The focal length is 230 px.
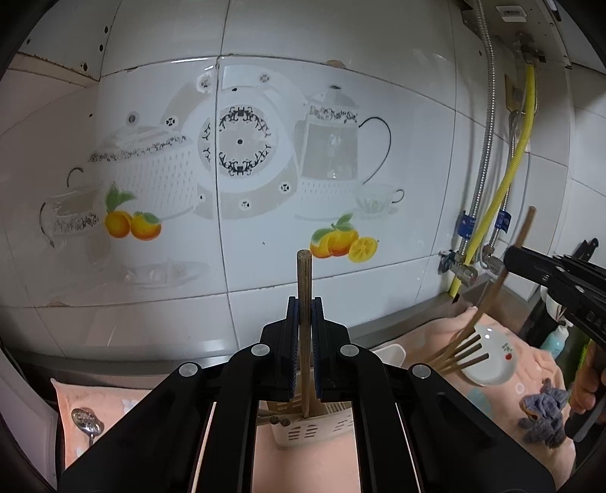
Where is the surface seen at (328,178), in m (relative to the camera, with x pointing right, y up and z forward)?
(0.024, 0.071, 0.240)

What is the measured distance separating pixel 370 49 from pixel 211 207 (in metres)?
0.248

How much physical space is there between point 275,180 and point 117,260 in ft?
0.632

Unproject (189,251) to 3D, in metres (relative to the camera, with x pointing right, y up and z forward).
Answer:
(-0.119, -0.007, 0.219)

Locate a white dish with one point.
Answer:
(492, 360)

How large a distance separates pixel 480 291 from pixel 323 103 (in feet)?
1.987

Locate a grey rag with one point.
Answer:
[541, 417]

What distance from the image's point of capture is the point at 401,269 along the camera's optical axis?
350 millimetres

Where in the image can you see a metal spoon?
(88, 420)

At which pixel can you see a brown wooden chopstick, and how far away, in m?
(304, 280), 0.110 m

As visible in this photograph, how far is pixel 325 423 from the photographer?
0.709 ft

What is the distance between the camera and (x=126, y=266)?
0.644ft

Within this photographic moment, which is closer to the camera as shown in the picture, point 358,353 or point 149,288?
point 358,353

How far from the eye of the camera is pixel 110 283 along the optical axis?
0.194m

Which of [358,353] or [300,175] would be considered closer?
[358,353]

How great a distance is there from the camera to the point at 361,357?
0.075 m

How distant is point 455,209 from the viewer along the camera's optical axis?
1.128ft

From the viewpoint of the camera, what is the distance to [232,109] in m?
0.177

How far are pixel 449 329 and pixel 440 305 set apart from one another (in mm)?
83

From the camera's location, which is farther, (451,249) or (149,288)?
(451,249)

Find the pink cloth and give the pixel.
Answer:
(106, 402)

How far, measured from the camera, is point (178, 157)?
0.584ft

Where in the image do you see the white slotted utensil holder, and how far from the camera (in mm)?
[303,432], 220 mm
